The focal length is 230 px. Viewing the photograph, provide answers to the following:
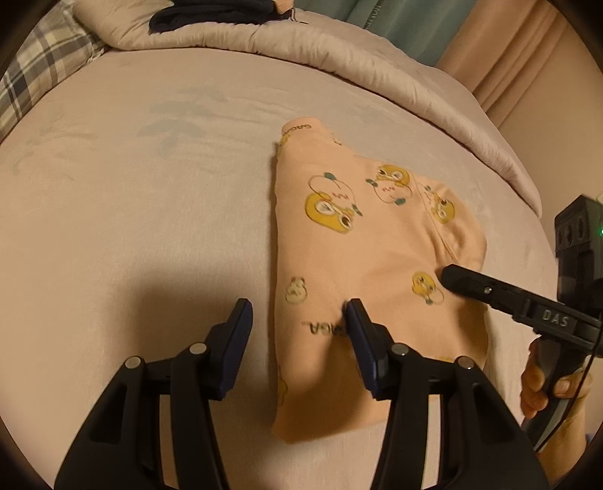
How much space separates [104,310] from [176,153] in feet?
0.431

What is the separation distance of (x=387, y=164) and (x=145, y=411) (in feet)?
0.742

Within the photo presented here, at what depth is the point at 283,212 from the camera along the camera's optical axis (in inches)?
5.37

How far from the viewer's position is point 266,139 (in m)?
0.199

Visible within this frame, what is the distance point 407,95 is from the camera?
1.139ft

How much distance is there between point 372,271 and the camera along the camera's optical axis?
13.1 cm

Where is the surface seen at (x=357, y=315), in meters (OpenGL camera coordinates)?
(0.025, -0.028, -0.098)

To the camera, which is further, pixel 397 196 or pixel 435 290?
pixel 397 196

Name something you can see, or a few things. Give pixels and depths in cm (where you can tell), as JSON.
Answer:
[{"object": "rolled quilt", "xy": [339, 48]}, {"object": "pale pink bed sheet", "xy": [151, 170], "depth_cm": 14.7}]

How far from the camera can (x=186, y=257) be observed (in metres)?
0.129

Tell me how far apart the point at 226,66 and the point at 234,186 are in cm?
25.2

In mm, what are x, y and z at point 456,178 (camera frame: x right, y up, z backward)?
(254, 120, -309)

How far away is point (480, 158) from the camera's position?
440 mm

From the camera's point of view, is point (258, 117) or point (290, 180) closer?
point (290, 180)

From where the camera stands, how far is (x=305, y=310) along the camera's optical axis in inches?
4.11

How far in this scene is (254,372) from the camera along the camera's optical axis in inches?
4.41

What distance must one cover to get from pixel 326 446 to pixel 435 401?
0.088 m

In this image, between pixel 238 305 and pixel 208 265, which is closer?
pixel 238 305
